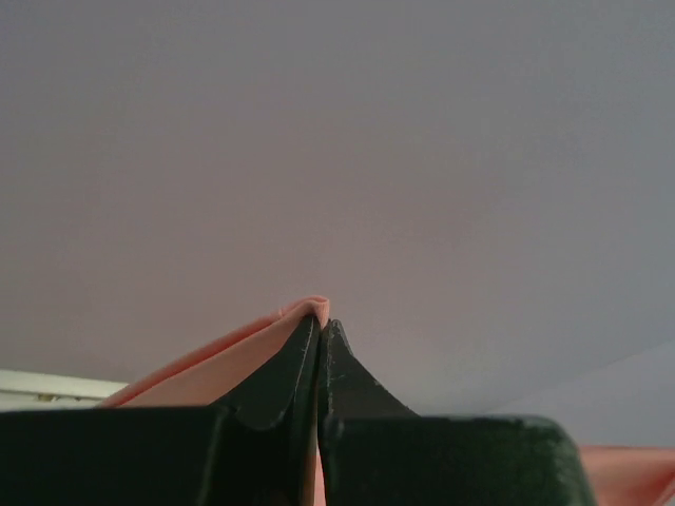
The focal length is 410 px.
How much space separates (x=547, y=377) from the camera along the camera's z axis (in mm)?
771

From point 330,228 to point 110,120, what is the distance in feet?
0.505

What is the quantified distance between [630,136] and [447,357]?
37.3cm

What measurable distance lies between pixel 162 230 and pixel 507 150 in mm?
238

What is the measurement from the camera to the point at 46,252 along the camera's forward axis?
27.7cm

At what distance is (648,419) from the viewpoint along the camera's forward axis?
716 millimetres

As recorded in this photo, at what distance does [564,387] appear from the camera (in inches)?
32.57

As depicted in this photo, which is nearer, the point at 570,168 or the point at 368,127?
the point at 368,127

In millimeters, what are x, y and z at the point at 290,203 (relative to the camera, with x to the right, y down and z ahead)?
(-36, -35, 276)

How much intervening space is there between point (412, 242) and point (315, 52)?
0.178 meters

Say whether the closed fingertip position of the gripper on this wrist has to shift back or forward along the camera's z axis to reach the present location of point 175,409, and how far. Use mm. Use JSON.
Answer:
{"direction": "back", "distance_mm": 115}

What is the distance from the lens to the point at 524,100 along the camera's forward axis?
242 millimetres

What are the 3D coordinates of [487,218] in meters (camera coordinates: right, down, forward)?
(0.114, -0.030, 0.327)

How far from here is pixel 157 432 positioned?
1.25 inches

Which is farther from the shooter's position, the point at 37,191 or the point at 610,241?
the point at 610,241

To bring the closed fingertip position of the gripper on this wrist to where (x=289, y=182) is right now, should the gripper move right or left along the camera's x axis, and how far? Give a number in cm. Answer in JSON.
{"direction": "left", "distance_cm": 2.7}

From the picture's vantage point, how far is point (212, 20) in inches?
7.05

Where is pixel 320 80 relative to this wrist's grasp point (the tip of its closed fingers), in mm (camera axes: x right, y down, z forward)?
(-4, -114, 61)

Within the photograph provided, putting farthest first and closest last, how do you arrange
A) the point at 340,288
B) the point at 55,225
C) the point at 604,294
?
1. the point at 604,294
2. the point at 340,288
3. the point at 55,225

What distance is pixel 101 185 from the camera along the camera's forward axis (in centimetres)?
23.8

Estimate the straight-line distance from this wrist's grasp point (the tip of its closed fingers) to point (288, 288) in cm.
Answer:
21.7

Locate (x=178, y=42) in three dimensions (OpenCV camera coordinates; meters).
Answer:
(-0.075, -0.096, 0.183)

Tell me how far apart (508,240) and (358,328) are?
183mm

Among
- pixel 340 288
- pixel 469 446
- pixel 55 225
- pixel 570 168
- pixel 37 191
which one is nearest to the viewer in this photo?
pixel 469 446

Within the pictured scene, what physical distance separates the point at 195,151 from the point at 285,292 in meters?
0.166

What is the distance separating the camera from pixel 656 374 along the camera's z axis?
0.725m

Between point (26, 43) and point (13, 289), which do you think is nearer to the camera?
point (26, 43)
